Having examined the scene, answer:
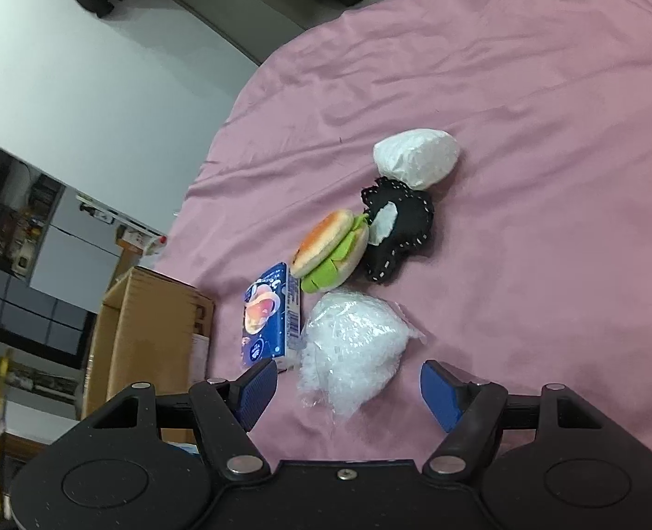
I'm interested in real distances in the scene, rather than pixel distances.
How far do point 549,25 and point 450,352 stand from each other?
261 mm

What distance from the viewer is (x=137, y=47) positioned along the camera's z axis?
109.7 cm

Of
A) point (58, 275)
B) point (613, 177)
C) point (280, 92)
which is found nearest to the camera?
point (613, 177)

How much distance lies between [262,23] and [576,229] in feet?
4.905

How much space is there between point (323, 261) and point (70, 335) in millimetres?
3325

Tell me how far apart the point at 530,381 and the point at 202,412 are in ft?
0.426

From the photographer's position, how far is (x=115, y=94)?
1.105 m

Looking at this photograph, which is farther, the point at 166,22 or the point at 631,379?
the point at 166,22

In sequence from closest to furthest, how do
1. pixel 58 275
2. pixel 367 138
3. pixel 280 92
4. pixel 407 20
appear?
pixel 367 138, pixel 407 20, pixel 280 92, pixel 58 275

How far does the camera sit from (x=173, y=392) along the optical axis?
0.906 feet

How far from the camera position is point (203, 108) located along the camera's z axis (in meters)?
1.379

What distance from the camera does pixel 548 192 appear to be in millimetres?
151

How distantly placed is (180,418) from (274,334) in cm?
14.1

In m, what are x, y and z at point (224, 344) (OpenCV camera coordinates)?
(-0.096, 0.074, 0.309)

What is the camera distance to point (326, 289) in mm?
199

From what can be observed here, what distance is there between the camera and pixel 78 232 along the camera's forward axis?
205.1cm

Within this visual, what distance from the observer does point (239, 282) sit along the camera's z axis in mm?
319

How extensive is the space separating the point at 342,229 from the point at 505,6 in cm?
26.2

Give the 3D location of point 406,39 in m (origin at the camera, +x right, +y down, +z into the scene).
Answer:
(0.080, -0.239, 0.300)

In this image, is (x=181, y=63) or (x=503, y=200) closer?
(x=503, y=200)

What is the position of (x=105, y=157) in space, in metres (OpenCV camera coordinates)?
(-0.905, -0.445, 1.154)

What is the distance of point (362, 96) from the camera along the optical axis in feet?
1.012

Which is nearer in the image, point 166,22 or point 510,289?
point 510,289
